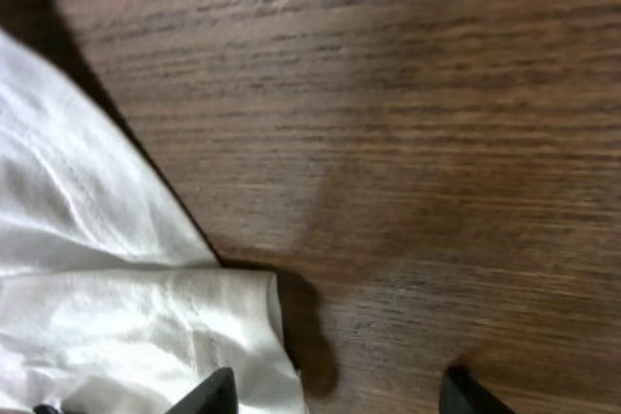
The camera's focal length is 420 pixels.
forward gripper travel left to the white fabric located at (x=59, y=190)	19 mm
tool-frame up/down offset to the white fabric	40 mm up
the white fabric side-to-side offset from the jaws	66 mm to the left
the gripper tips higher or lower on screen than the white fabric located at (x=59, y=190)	lower
